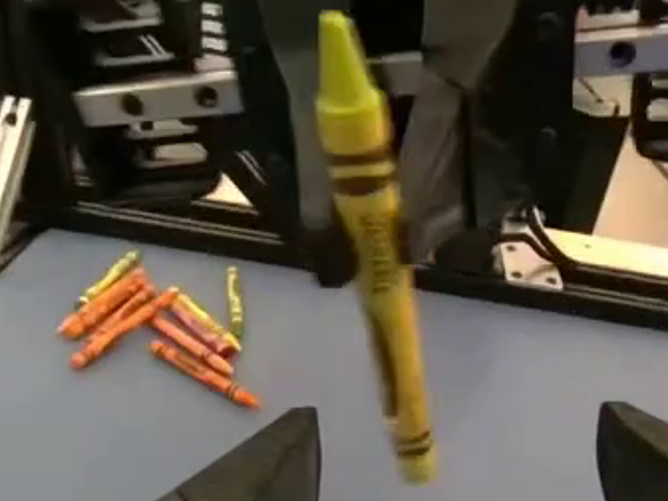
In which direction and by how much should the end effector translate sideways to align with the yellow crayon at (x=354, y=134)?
0.6 in to the left

